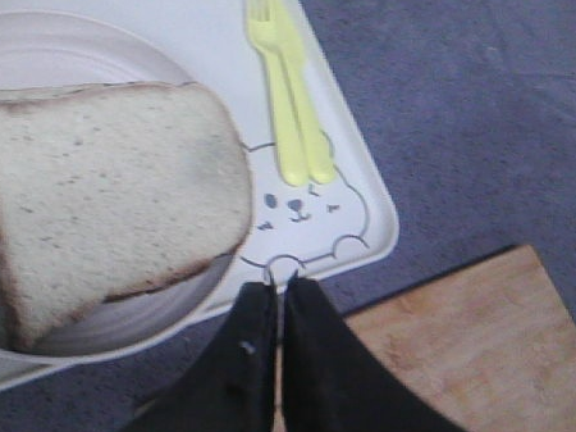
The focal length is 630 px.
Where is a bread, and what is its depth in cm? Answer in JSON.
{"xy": [112, 191], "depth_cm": 29.8}
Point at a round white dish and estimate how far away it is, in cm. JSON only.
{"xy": [5, 49], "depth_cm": 35.7}
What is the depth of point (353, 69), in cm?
51.1
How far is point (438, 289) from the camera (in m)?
0.419
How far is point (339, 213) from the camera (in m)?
0.426
